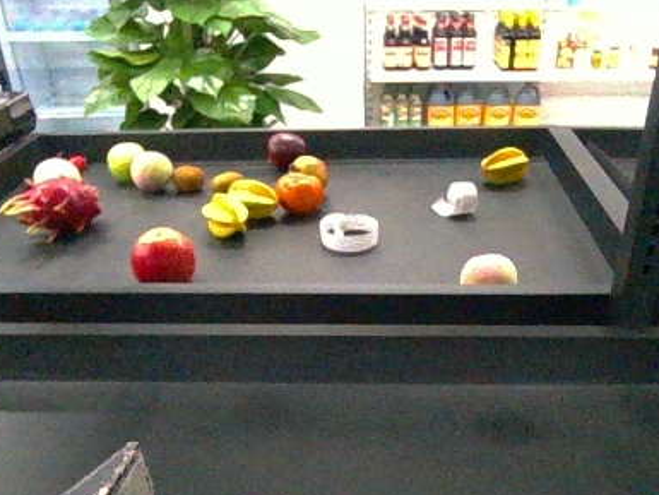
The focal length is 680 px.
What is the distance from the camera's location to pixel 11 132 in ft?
4.931

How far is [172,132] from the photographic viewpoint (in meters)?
1.554

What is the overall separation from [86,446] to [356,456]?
293 mm

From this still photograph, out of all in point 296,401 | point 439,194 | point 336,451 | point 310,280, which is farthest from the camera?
point 439,194

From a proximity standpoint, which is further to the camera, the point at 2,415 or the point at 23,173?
the point at 23,173

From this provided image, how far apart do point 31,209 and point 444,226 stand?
2.316 ft

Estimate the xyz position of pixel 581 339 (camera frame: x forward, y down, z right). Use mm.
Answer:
(760, 106, 288)

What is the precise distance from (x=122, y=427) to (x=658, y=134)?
2.127ft

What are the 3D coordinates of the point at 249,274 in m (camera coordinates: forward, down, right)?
(1.066, 0.044, -0.124)

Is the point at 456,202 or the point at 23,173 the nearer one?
the point at 456,202

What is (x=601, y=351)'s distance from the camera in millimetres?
764

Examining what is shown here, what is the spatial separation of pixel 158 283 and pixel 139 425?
307 mm

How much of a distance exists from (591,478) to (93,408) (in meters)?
0.553

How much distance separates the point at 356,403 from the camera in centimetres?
77.1

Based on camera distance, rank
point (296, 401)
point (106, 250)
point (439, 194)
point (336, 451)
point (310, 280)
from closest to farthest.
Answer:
1. point (336, 451)
2. point (296, 401)
3. point (310, 280)
4. point (106, 250)
5. point (439, 194)

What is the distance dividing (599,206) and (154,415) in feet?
2.533

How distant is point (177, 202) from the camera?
4.406 ft

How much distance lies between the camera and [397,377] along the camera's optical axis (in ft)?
2.613

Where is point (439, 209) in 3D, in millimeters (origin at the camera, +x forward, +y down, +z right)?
(1247, -67, 200)

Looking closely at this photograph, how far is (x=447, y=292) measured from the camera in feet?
2.799

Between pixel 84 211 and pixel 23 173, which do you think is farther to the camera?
pixel 23 173

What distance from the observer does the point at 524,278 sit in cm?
101.7

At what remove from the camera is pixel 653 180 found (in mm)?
705
